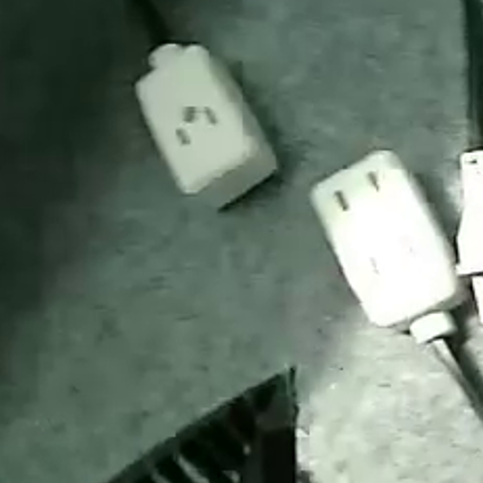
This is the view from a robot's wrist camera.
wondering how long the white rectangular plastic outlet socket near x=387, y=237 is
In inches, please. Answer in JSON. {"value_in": 1.9}
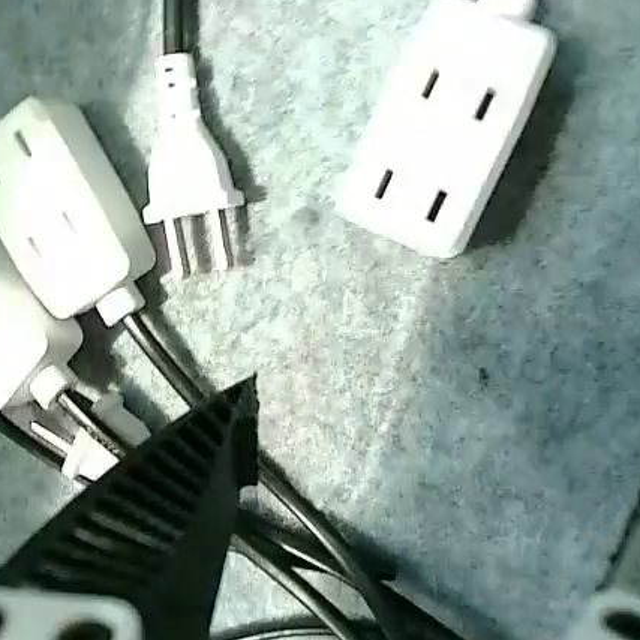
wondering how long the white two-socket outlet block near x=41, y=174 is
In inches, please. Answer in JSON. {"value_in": 2.2}
